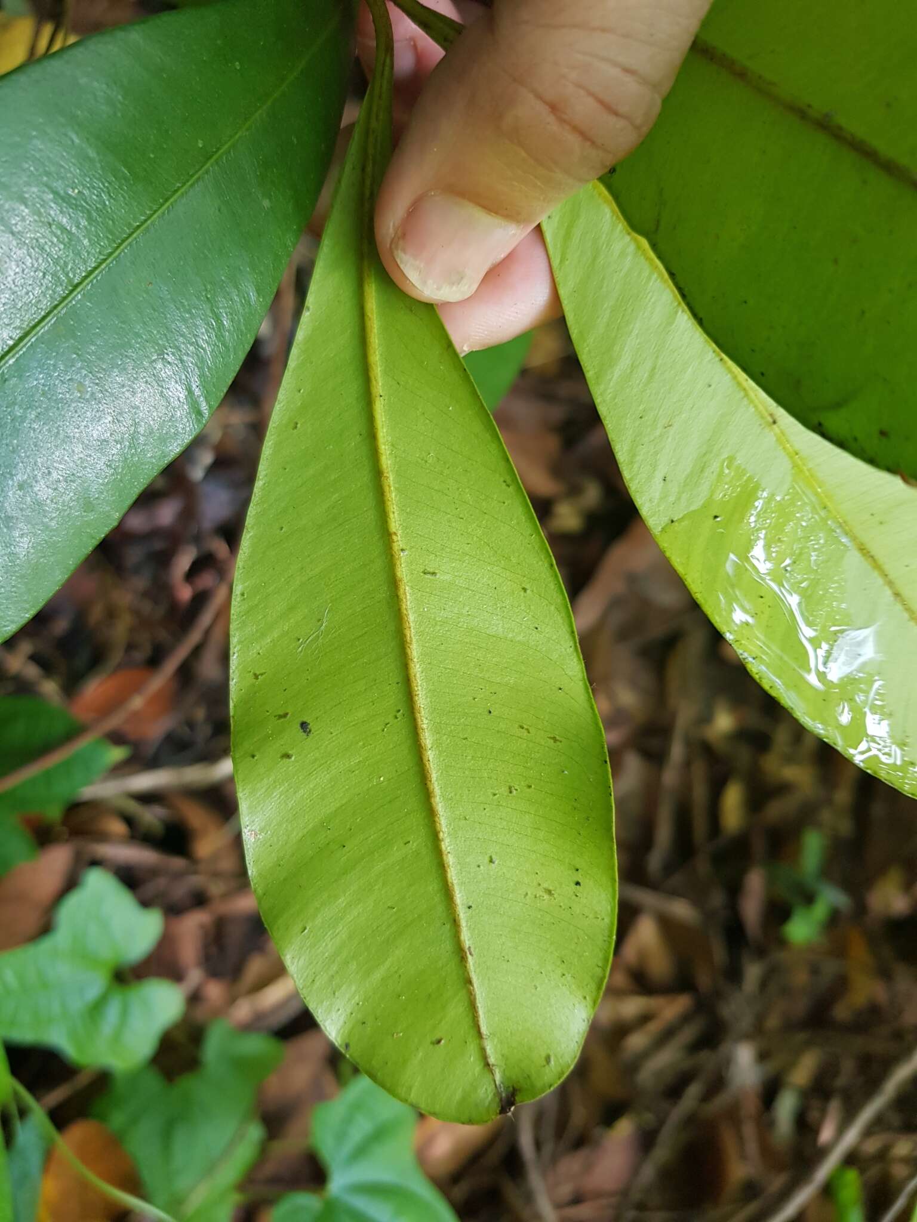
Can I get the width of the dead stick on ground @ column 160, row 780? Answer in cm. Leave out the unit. 0.6
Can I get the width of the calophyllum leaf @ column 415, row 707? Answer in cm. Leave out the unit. 4.7
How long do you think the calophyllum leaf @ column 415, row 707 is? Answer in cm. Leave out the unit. 14.3
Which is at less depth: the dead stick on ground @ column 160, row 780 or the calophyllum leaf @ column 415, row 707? calophyllum leaf
